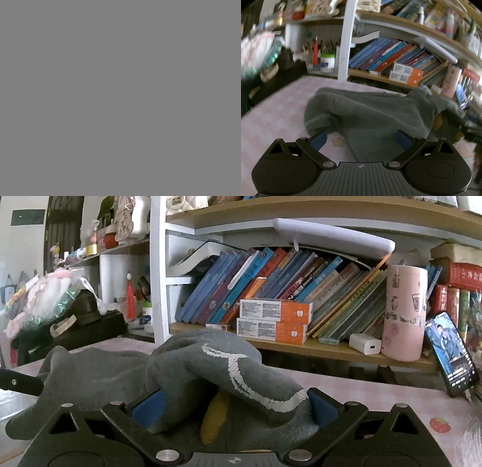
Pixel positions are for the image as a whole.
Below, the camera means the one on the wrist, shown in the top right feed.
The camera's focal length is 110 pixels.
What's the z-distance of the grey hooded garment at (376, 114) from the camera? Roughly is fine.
About 19 cm.

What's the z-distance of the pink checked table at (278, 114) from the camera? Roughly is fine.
About 23 cm.

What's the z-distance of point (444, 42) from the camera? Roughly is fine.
About 40 cm.

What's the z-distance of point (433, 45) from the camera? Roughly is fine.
About 34 cm.

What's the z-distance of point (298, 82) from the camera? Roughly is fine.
About 42 cm.

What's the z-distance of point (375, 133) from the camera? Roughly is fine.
About 18 cm.

